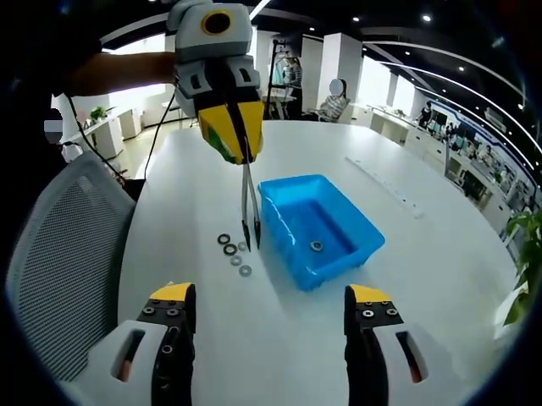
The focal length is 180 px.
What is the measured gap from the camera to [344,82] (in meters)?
1.66

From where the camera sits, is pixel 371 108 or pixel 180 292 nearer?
pixel 180 292

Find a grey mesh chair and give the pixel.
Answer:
(59,245)

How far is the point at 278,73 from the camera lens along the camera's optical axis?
1534mm

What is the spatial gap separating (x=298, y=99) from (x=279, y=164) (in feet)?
7.40

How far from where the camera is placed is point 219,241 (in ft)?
0.80

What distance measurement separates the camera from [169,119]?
11.198 ft

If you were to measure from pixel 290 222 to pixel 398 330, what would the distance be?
22.7 cm

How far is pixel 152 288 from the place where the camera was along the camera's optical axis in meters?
0.17

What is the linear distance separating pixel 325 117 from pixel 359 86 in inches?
112.74

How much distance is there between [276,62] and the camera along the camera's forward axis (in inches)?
58.46

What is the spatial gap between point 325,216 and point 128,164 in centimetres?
283.4

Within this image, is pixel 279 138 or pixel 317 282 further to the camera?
pixel 279 138

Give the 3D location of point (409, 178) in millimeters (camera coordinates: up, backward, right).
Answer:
(100, -477, 473)

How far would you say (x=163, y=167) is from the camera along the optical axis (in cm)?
40.6

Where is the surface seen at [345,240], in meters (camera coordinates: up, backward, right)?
(-0.052, -0.255, 0.114)

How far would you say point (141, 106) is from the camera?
295.4 centimetres

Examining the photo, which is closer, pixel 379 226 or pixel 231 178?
pixel 379 226
